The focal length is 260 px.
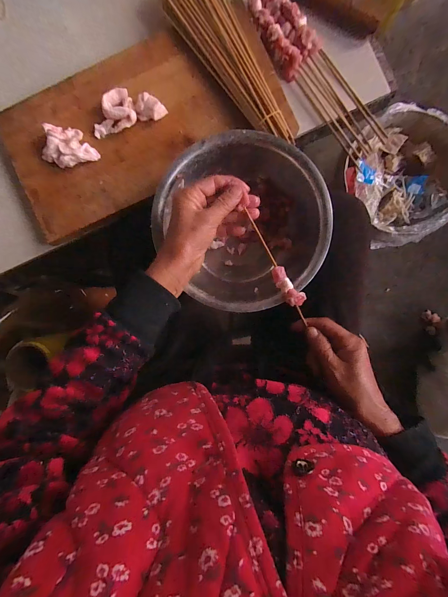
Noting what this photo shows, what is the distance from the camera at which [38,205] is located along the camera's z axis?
0.39m

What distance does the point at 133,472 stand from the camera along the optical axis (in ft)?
0.60

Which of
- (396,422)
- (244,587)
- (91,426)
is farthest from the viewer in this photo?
(396,422)

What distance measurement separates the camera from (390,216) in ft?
1.93

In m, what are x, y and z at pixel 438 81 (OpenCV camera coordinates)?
(0.625, -0.633, 0.772)

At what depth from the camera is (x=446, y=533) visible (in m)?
0.27

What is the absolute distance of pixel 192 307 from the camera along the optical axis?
419 mm

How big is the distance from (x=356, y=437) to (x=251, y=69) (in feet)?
1.49

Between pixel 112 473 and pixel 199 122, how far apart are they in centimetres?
42.4

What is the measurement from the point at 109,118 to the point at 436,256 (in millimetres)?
915

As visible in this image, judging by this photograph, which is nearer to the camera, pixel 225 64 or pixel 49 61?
pixel 225 64

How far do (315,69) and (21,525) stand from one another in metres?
0.58

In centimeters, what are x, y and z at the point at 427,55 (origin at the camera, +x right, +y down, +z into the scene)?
(58.9, -70.2, 76.5)

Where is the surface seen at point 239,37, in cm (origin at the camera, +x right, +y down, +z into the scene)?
(2.1, -34.9, 35.3)

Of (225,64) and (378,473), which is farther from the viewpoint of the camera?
(225,64)

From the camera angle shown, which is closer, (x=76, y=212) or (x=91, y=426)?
(x=91, y=426)

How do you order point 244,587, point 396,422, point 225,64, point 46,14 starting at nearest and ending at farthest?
point 244,587 → point 396,422 → point 225,64 → point 46,14

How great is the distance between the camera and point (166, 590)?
0.429 ft

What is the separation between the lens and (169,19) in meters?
0.36

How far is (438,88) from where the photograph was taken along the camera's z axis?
77.3 cm

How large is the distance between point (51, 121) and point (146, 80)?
0.15 m

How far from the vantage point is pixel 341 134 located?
38.7 cm

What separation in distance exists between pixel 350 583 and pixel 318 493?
44 millimetres
